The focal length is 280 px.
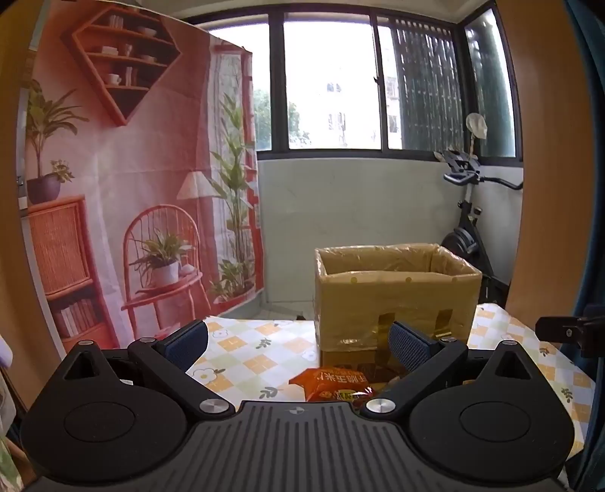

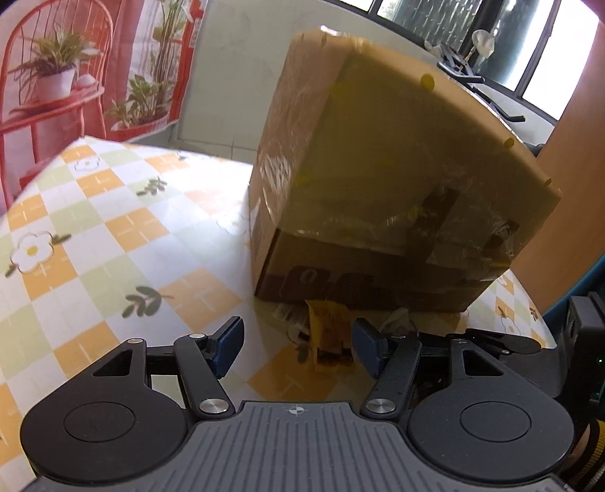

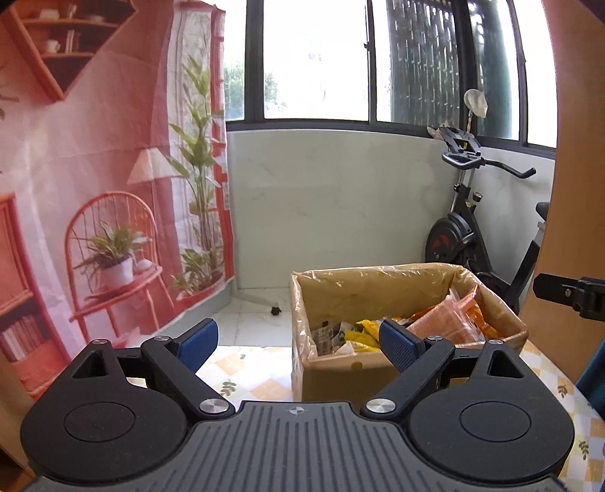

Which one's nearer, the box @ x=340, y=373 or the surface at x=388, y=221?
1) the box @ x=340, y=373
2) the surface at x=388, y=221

1) the box @ x=340, y=373

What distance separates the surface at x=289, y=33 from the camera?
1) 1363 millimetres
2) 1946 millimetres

1) 1363 millimetres

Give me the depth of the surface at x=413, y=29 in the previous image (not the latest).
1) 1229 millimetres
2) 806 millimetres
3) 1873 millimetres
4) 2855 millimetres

1) 1229 millimetres

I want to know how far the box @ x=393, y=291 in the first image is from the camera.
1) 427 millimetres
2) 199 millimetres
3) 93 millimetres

1) 427 millimetres

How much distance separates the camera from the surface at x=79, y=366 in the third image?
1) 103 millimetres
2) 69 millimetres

2) 69 millimetres

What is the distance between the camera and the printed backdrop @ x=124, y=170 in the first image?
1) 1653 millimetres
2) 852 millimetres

2) 852 millimetres

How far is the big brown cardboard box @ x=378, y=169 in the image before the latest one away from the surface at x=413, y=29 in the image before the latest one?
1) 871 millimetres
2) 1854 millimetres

2) 1854 millimetres

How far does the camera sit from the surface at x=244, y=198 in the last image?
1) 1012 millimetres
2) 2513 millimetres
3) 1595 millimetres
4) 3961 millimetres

3) 1595 millimetres

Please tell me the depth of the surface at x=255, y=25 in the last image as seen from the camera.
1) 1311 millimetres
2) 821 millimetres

1) 1311 millimetres

